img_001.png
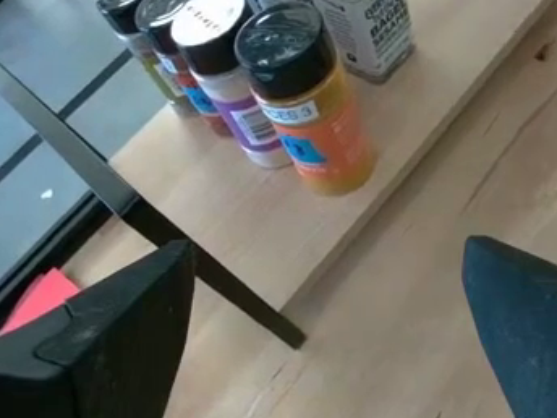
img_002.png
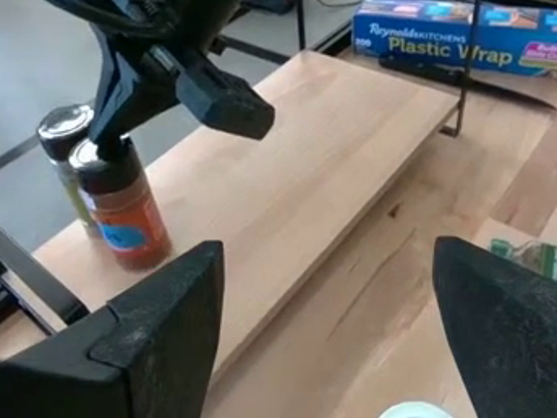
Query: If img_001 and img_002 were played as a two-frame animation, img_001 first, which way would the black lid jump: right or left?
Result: Left
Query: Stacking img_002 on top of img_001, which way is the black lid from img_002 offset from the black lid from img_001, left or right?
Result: Left
